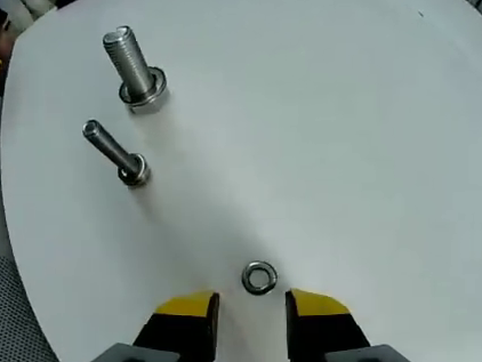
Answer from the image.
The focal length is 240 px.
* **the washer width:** 21 millimetres
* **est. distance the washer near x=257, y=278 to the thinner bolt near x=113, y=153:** 102 millimetres
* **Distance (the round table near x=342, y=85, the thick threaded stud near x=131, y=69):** 158 millimetres
